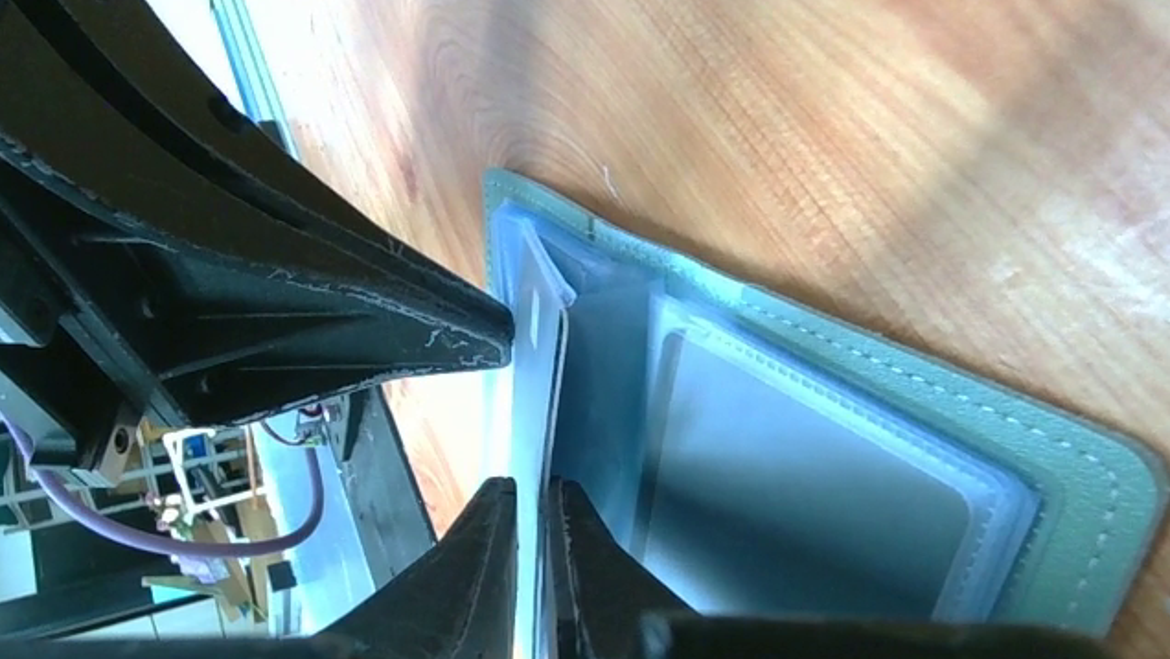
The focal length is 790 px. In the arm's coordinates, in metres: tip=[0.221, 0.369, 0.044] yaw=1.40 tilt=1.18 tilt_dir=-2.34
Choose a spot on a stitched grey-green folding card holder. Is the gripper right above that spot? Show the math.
Stitched grey-green folding card holder: pixel (1097, 481)
Going straight down, the gripper lands at: (638, 462)
Offset right in the picture ≈ 0.085 m
Offset up in the picture ≈ 0.030 m, ignoring height (the point only appears below the landing spot because of the viewpoint)
Picture right, in the arm's axes = (cos(yaw), sin(yaw)) = (cos(1.40), sin(1.40)) = (0.170, 0.985)
Picture up, in the arm's axes = (-sin(yaw), cos(yaw)) = (-0.985, 0.170)
Move = offset right × picture right + offset up × picture up = 0.085 × (0.170, 0.985) + 0.030 × (-0.985, 0.170) = (-0.015, 0.089) m
Target = tip + move = (0.221, 0.369) + (-0.015, 0.089) = (0.206, 0.458) m
Length of the move = √((-0.015)² + 0.089²) = 0.090 m
Lined up (within 0.02 m)? 0.090 ≥ 0.02, so no
